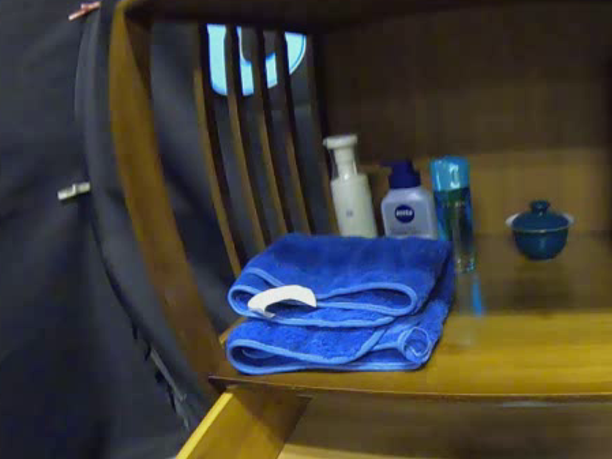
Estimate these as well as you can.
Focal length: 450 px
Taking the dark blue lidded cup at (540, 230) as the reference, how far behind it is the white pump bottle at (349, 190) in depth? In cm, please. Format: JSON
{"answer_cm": 7.3}
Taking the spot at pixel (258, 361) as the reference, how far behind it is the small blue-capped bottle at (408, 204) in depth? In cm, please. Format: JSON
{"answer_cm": 12.9}
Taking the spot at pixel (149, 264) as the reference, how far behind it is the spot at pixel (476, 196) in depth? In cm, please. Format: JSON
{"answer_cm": 20.2}
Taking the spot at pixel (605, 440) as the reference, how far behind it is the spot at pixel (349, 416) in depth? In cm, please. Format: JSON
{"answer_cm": 15.3}
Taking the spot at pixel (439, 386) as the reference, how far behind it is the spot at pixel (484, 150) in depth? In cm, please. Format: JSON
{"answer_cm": 25.0}
